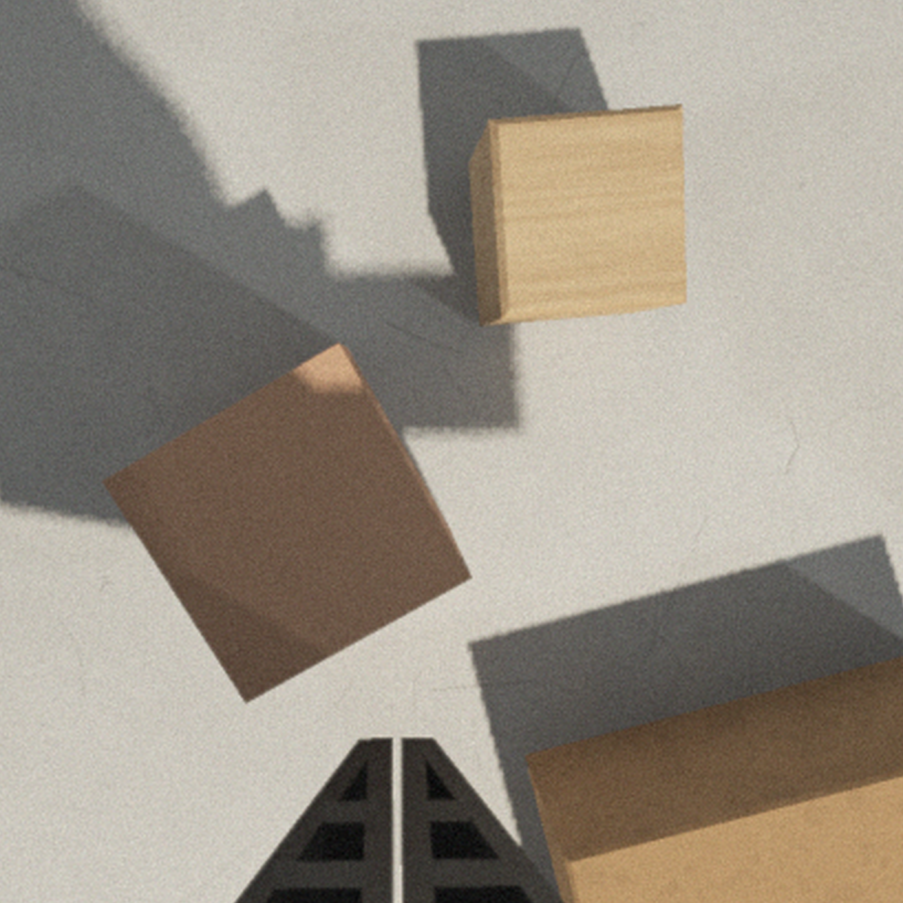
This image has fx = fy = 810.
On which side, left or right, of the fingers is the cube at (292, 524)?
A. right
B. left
B. left

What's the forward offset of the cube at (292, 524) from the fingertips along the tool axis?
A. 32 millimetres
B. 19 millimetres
B. 19 millimetres

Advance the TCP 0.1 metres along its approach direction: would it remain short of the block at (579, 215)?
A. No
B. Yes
A. No

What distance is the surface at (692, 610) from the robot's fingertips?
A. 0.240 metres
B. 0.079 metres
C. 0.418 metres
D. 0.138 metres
B. 0.079 metres

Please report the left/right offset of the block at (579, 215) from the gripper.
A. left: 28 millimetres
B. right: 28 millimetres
B. right: 28 millimetres

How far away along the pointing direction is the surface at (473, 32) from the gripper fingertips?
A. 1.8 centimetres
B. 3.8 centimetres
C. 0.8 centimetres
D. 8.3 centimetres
D. 8.3 centimetres

